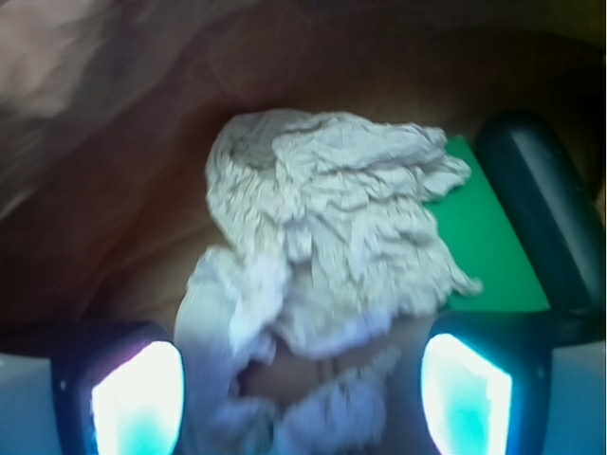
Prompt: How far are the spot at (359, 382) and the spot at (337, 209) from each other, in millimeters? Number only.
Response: 48

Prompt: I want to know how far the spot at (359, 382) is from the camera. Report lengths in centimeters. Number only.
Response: 8.4

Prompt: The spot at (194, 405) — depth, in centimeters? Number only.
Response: 8.4

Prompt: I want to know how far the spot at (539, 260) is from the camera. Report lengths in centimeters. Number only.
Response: 9.2

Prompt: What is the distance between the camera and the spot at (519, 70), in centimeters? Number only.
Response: 9.4

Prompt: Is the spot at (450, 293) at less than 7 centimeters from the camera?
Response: nope

